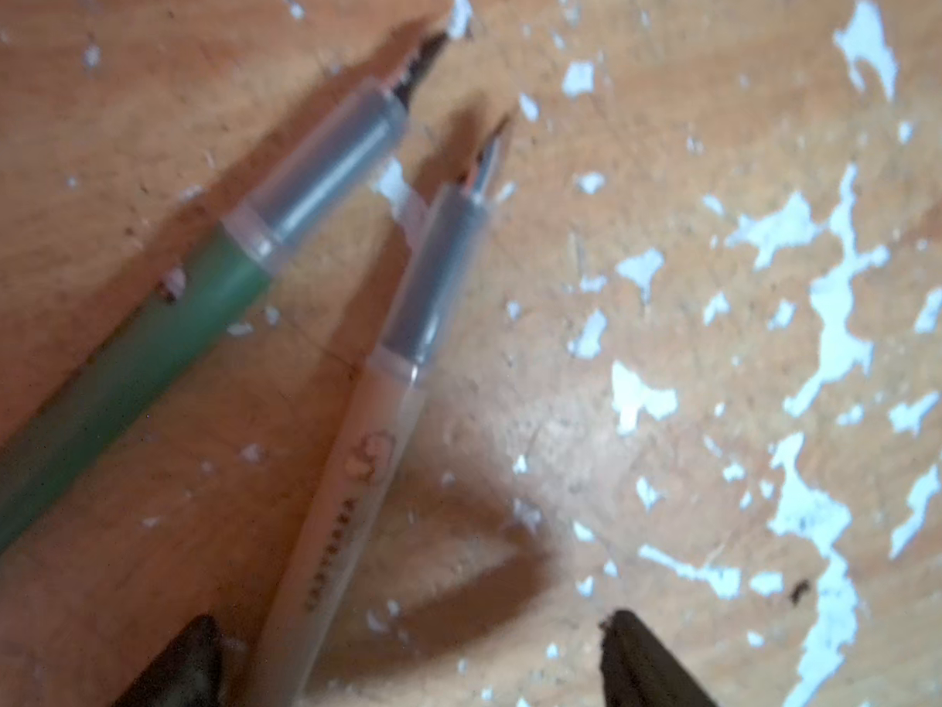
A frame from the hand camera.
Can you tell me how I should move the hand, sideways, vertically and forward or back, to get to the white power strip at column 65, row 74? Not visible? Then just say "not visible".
not visible
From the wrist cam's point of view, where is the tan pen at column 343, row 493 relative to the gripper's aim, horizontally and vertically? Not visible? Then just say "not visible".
Move the gripper 0.4 in to the left and 1.0 in up.
